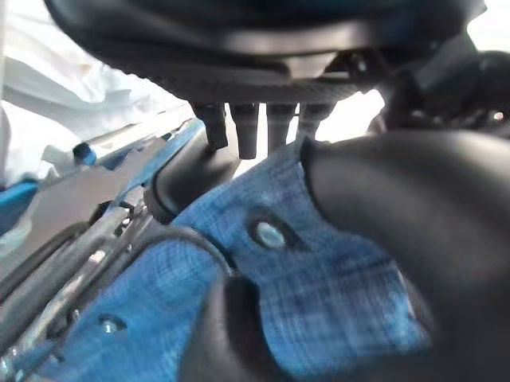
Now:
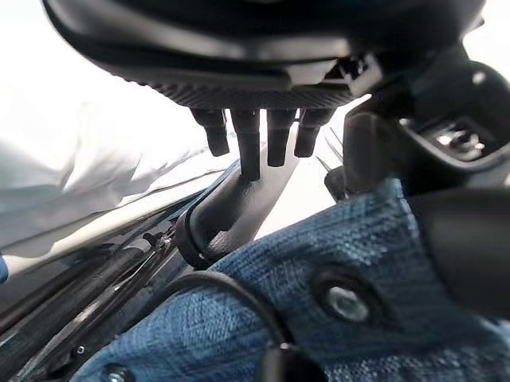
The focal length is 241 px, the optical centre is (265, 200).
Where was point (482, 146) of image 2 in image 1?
out of view
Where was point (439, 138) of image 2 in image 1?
out of view
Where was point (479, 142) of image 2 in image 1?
out of view
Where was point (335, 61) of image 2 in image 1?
on the gripper
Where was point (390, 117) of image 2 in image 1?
on the gripper
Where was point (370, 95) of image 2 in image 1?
on the gripper
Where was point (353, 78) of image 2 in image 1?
on the gripper
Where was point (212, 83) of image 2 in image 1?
on the gripper
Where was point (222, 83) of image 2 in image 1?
on the gripper
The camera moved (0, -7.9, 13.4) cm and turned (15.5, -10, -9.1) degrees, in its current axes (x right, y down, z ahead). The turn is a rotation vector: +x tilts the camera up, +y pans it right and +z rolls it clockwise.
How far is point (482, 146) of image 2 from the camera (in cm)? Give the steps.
Match in image 1: out of view, so can't triangulate
Depth by eye ≈ 5.7 cm
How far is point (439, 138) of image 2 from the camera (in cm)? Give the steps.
Match in image 1: out of view, so can't triangulate
Depth by eye ≈ 6.0 cm
